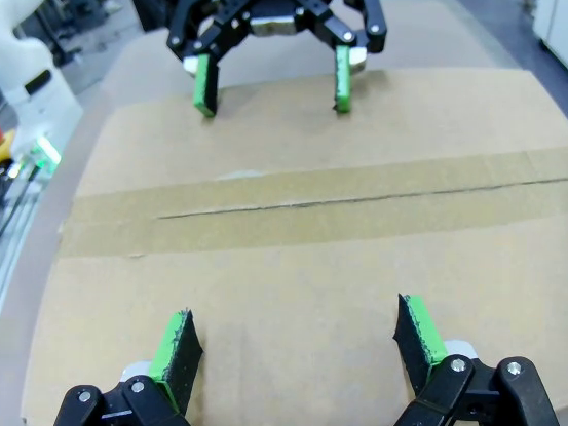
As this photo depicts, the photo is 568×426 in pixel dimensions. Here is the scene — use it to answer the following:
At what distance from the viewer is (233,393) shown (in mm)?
139

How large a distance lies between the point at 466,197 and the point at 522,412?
0.443 feet

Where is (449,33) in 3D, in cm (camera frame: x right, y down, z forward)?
(25.9, -28.4, 50.4)

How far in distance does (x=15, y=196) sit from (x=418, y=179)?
2.292 ft

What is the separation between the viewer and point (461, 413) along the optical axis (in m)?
0.086

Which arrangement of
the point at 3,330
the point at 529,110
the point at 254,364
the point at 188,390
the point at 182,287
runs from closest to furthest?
the point at 188,390
the point at 254,364
the point at 182,287
the point at 529,110
the point at 3,330

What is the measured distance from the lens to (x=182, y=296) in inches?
6.69

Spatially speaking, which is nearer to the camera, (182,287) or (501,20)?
(182,287)

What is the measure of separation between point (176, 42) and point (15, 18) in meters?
0.449

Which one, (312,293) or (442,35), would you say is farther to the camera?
(442,35)

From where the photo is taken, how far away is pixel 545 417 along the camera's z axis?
0.062 m

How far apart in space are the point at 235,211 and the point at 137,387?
120 millimetres

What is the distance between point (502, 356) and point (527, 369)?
0.190 ft

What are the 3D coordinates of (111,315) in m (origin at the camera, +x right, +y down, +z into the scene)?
(-0.085, 0.050, 0.167)

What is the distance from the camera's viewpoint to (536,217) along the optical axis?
169 millimetres

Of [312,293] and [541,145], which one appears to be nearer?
[312,293]

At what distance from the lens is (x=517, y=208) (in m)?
0.174

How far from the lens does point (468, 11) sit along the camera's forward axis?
245.3 cm

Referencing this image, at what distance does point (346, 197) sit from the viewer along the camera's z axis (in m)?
0.194

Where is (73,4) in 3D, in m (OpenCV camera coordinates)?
(-2.030, -2.054, 2.840)

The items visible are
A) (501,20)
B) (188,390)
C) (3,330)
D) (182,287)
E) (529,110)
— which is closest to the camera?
(188,390)

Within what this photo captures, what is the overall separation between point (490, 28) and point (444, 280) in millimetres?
2942

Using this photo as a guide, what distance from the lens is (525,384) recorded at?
2.91 inches
